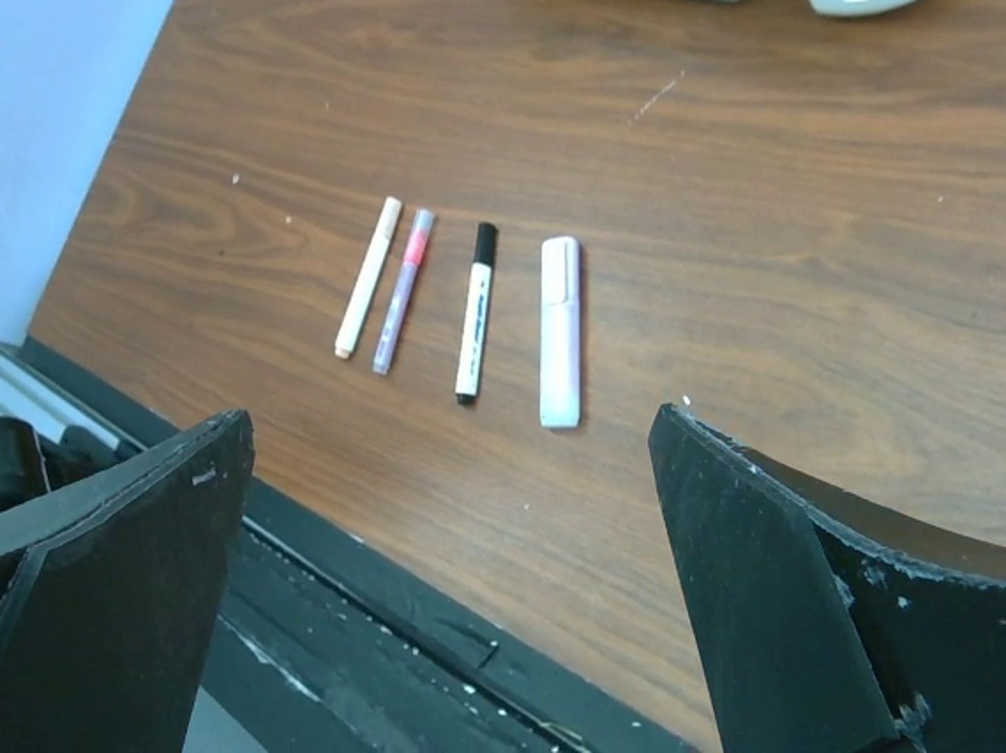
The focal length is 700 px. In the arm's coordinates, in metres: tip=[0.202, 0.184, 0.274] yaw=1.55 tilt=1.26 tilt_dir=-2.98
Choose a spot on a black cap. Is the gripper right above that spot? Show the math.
Black cap: at (486, 231)
Spot straight below the gripper: (698, 515)
Offset right in the picture ≈ -0.114 m
Offset up in the picture ≈ 0.191 m
Picture right, in the arm's axes = (cos(yaw), sin(yaw)) = (cos(1.55), sin(1.55)) = (0.021, 1.000)
Picture up, in the arm's axes = (-sin(yaw), cos(yaw)) = (-1.000, 0.021)
Move = offset right × picture right + offset up × picture up = -0.114 × (0.021, 1.000) + 0.191 × (-1.000, 0.021) = (-0.193, -0.110) m
New position = tip + move = (0.202, 0.184) + (-0.193, -0.110) = (0.009, 0.074) m
Distance to move = √((-0.193)² + (-0.110)²) = 0.222 m
Lined up (within 0.02 m)? 0.222 ≥ 0.02, so no
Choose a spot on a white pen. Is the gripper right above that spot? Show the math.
White pen: at (383, 231)
Spot straight below the gripper: (698, 515)
Offset right in the picture ≈ -0.196 m
Offset up in the picture ≈ 0.210 m
Picture right, in the arm's axes = (cos(yaw), sin(yaw)) = (cos(1.55), sin(1.55)) = (0.021, 1.000)
Picture up, in the arm's axes = (-sin(yaw), cos(yaw)) = (-1.000, 0.021)
Move = offset right × picture right + offset up × picture up = -0.196 × (0.021, 1.000) + 0.210 × (-1.000, 0.021) = (-0.214, -0.192) m
New position = tip + move = (0.202, 0.184) + (-0.214, -0.192) = (-0.012, -0.008) m
Distance to move = √((-0.214)² + (-0.192)²) = 0.288 m
Lined up (within 0.02 m)? 0.288 ≥ 0.02, so no
